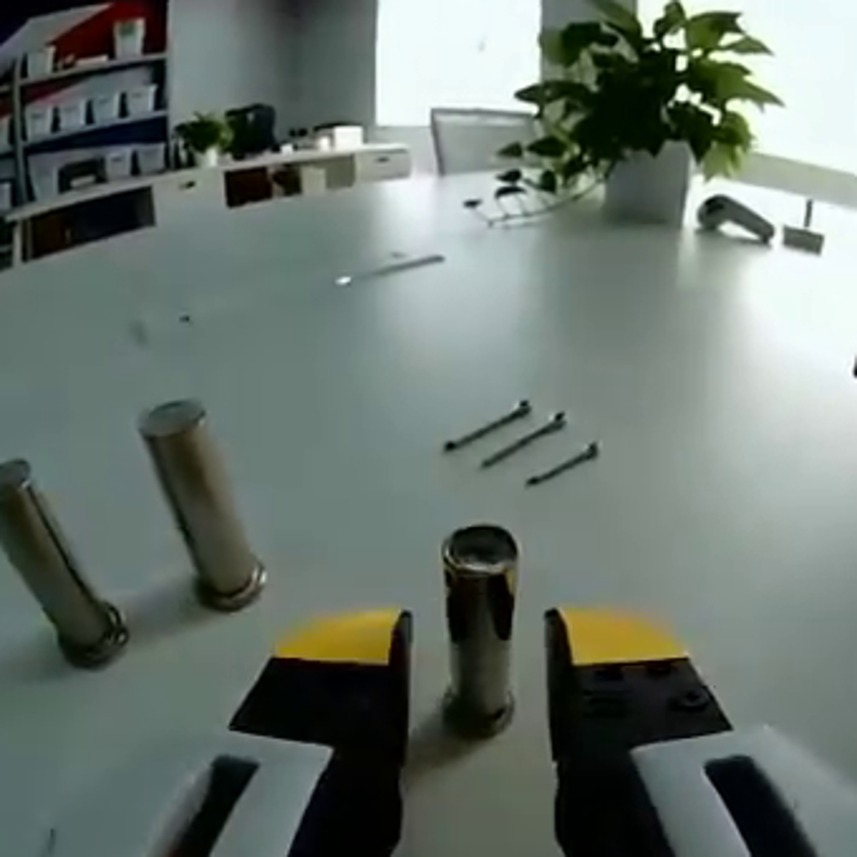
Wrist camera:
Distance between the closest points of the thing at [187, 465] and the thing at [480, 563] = 7.2 cm
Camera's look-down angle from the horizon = 33 degrees
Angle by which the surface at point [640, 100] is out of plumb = 27 degrees
